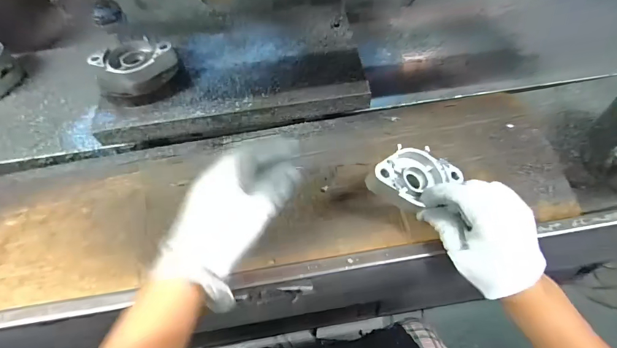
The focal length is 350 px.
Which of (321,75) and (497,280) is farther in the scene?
(321,75)

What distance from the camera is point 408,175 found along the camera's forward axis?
35.8 cm

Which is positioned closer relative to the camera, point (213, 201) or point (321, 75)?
point (213, 201)

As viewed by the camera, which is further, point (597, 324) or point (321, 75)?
point (597, 324)

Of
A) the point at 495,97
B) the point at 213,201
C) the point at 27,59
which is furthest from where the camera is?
the point at 27,59

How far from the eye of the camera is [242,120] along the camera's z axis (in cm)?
46.5

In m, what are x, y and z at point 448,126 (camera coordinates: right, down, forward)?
(0.178, -0.060, 0.435)

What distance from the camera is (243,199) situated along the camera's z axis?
0.295 meters

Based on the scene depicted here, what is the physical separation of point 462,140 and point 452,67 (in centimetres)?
20.4

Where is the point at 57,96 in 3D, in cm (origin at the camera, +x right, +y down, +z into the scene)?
(-39.1, -12.1, 58.3)

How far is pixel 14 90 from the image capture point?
1.949 ft

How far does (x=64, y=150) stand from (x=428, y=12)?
0.643m

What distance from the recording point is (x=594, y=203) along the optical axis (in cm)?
40.6

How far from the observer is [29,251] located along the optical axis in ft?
1.323

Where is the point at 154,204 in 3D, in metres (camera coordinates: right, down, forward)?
(-0.176, 0.035, 0.416)

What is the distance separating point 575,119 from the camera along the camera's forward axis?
44.3cm

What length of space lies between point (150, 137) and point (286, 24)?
0.847 ft

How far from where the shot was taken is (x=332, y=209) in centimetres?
39.6

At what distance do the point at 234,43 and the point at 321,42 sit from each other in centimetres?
12.6

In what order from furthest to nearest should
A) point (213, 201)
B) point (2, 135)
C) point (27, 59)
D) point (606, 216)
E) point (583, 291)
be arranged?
1. point (583, 291)
2. point (27, 59)
3. point (2, 135)
4. point (606, 216)
5. point (213, 201)

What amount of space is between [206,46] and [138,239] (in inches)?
11.38

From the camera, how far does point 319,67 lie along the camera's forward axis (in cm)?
47.7

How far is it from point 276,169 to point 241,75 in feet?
0.717
